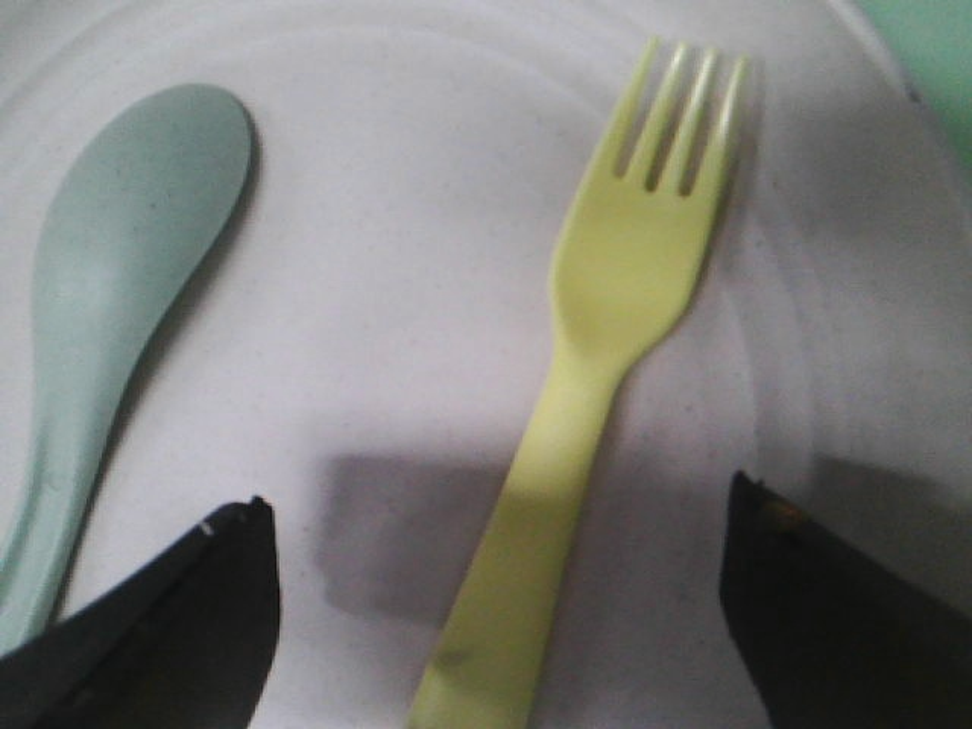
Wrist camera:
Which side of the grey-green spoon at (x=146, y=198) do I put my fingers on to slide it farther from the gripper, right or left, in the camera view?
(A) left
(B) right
B
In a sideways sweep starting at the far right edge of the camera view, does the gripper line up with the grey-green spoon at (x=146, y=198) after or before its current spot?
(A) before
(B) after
B
